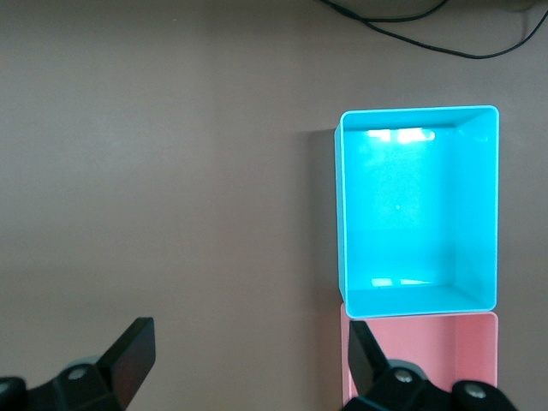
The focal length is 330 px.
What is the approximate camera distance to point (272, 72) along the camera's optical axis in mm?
585

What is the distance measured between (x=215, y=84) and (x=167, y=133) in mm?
122

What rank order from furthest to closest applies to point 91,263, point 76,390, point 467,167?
point 91,263, point 467,167, point 76,390

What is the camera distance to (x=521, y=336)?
0.626m

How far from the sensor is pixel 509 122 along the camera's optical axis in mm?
597

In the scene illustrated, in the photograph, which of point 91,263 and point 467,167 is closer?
point 467,167

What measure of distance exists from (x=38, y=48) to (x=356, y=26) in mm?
562

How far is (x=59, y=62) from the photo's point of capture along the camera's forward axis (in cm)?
57.9

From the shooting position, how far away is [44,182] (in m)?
0.595

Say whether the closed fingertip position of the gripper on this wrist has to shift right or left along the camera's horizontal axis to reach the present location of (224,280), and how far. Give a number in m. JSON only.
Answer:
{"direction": "left", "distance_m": 0.084}

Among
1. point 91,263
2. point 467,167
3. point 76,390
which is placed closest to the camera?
point 76,390

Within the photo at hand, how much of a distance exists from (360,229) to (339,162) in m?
0.139

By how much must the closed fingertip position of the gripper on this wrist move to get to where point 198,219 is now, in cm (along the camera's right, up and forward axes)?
(-13.1, 3.7, 43.9)

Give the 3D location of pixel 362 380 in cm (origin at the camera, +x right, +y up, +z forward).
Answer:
(3.2, -6.5, 12.4)

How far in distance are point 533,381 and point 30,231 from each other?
987mm

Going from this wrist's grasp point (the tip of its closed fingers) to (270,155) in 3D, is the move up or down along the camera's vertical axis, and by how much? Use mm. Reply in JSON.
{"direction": "up", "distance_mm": 152}

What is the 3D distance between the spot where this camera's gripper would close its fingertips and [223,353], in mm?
514

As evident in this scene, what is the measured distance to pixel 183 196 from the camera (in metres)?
0.600

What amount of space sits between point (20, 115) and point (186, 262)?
1.293 ft

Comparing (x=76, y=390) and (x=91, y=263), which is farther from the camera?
(x=91, y=263)

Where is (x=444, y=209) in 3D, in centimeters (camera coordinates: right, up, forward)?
(31.1, -0.5, 60.7)

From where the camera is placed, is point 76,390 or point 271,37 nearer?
point 76,390

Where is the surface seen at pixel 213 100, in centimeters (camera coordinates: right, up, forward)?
(-11.1, 18.9, 58.8)

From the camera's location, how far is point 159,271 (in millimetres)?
609

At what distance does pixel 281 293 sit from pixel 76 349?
1.312 feet

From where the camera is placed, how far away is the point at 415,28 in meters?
0.583

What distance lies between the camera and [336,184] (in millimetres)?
600
